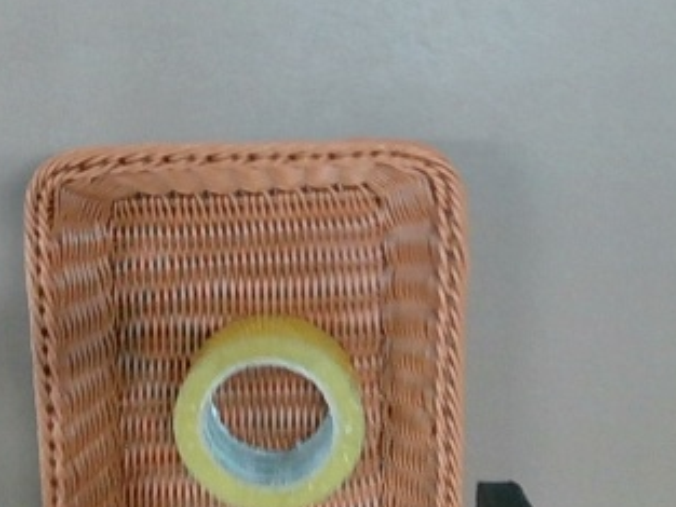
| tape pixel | (268, 417) |
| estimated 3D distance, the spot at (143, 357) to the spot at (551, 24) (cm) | 32.6 |
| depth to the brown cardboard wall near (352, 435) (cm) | no brown cardboard wall in this image |
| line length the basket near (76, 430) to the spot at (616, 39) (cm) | 40.3 |
